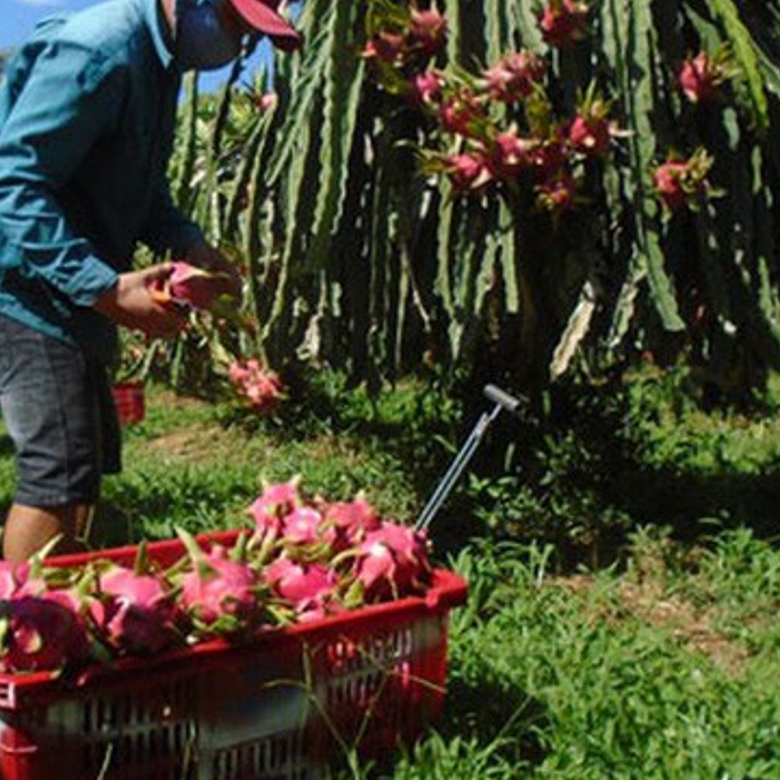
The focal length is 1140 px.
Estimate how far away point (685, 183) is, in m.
2.811
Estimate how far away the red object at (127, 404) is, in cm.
560.9
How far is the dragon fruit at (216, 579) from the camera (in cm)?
178.1
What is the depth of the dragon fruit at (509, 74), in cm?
279.5
